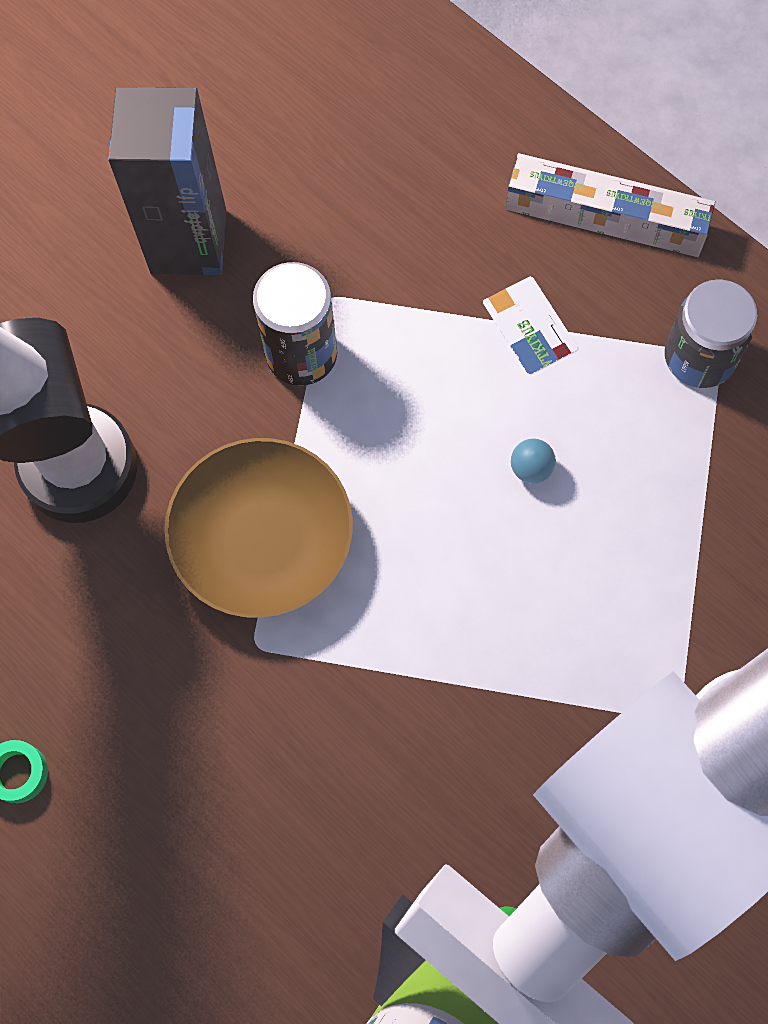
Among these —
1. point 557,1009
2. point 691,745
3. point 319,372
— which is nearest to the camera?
point 691,745

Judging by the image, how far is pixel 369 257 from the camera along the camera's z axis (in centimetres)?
135.5

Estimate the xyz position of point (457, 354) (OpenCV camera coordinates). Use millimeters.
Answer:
(68, -145, 1322)

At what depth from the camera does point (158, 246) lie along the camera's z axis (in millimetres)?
1301

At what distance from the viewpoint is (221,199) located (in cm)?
133.7

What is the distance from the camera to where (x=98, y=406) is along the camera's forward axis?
1313mm

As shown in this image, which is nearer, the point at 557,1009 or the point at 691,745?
the point at 691,745

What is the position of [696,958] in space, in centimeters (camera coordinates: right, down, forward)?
(25.2, 36.0, 115.5)

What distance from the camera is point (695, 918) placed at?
2.221ft

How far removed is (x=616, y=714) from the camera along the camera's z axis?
1217 mm

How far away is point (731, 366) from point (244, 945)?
64.7cm

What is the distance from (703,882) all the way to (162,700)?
650 millimetres

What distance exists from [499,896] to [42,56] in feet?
3.023

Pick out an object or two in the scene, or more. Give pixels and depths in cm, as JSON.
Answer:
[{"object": "bowl", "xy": [258, 527], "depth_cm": 126.9}, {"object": "box", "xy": [168, 179], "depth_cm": 119.0}]

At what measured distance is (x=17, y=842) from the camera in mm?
1193

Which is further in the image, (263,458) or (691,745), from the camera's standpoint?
(263,458)

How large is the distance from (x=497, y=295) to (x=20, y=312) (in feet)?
1.468

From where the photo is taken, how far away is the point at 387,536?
1.269 m
